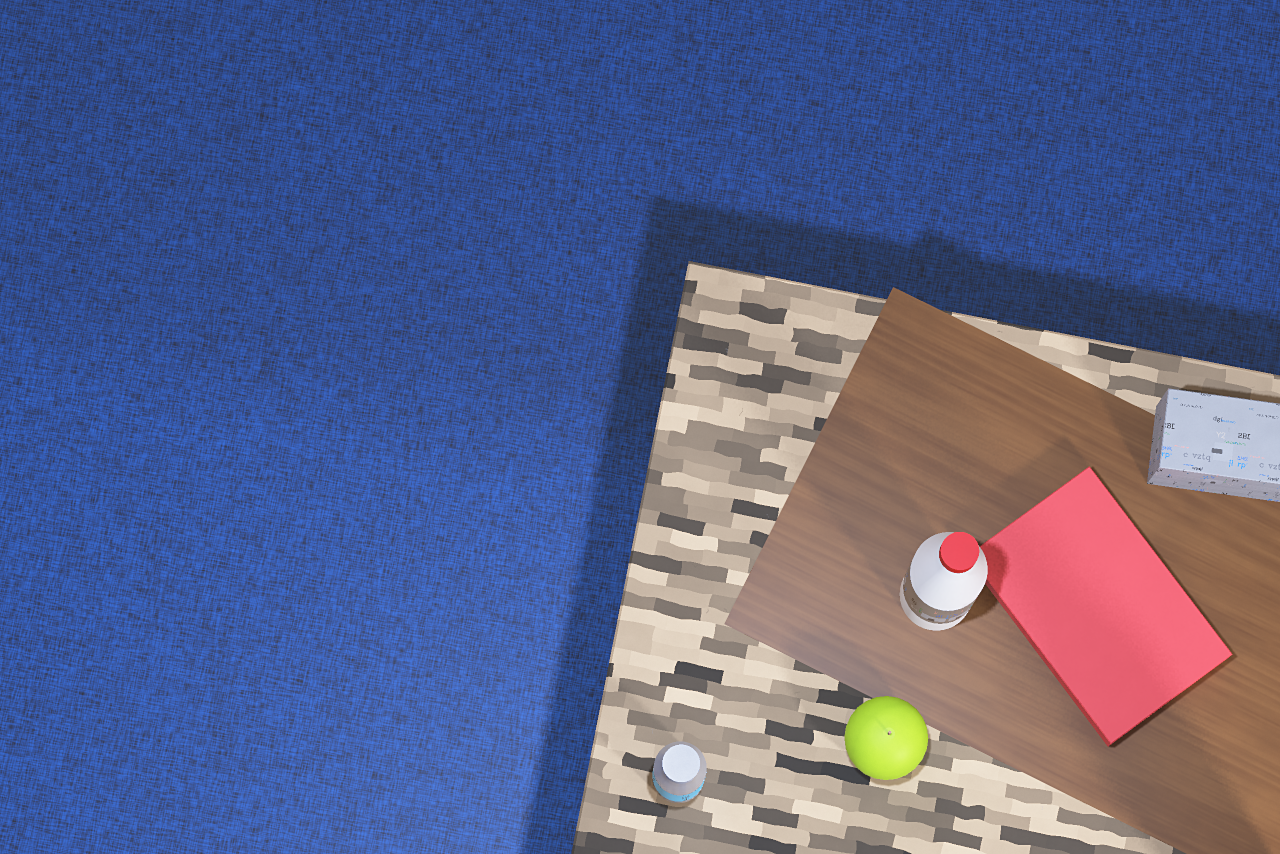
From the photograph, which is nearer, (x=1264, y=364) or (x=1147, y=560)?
(x=1147, y=560)

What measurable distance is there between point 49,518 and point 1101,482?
3.809 ft

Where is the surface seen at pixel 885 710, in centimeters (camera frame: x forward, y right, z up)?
(353.4, 19.8, -22.9)

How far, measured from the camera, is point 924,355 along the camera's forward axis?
143.59 inches

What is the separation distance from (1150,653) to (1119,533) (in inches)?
4.03

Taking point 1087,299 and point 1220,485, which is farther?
point 1087,299

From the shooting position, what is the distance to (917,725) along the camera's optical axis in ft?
11.60

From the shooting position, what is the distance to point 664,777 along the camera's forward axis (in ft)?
11.46

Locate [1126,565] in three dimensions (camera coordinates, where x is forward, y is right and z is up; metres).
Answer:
(3.596, 0.400, -0.114)

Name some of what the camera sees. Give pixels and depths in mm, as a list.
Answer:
- box (1100,606): 3589 mm

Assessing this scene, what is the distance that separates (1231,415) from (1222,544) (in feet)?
0.40

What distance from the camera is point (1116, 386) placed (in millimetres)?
3645

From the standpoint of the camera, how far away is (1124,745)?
11.776 ft

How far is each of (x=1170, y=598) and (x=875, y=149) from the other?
2.902ft

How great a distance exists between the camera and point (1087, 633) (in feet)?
11.76

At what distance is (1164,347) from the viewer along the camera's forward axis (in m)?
4.31

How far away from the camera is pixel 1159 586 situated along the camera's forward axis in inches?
141.45
